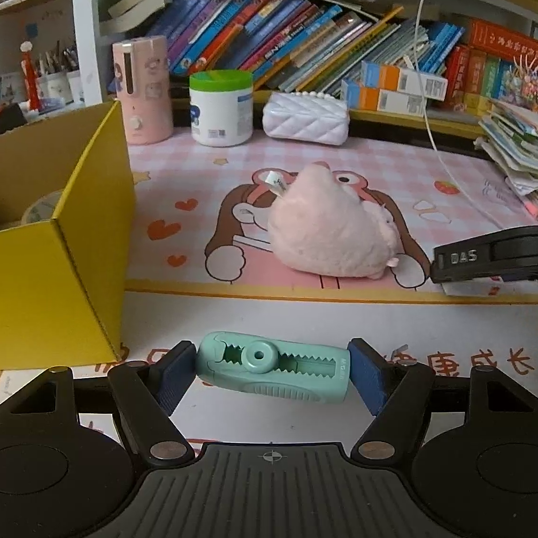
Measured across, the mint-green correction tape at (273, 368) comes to 2.3 centimetres.
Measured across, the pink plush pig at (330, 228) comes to 7.2 centimetres.
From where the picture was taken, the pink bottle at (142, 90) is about 43.7 centimetres away.
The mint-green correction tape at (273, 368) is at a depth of 13.6 centimetres.
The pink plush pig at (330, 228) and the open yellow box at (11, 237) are 20.1 centimetres apart.
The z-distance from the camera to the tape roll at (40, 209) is 29.1 centimetres.
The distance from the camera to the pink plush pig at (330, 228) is 25.0 centimetres.
